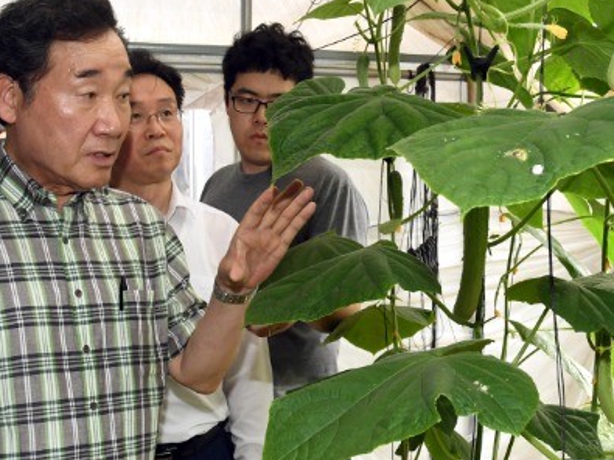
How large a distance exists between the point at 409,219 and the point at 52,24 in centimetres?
81

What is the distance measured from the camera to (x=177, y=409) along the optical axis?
2.22 m

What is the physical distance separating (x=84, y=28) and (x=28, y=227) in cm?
35

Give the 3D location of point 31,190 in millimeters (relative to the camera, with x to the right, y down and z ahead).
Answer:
(-450, -63, 1882)

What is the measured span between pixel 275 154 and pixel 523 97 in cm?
35

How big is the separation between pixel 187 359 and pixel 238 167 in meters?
1.08

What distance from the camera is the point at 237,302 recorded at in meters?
1.91

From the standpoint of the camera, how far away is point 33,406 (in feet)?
5.81

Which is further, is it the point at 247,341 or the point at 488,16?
the point at 247,341

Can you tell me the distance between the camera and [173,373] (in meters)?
2.09

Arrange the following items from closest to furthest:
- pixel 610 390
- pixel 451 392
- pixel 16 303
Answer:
1. pixel 451 392
2. pixel 610 390
3. pixel 16 303

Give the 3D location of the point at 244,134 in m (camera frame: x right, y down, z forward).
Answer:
(-0.15, -0.23, 2.76)

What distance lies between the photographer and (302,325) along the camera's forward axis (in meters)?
2.72

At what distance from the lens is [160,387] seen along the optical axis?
1.97m

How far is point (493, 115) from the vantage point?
788 millimetres

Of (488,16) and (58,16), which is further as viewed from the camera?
(58,16)

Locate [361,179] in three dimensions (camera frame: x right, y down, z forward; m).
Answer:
(0.19, -0.17, 3.78)

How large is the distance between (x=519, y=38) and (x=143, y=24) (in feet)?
7.92

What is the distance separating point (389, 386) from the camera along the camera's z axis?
1.00m

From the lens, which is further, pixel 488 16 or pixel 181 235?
pixel 181 235

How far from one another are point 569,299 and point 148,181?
1.46 metres

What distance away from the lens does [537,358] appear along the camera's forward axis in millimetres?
3713

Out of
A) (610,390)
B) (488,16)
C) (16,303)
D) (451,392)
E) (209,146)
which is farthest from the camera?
(209,146)
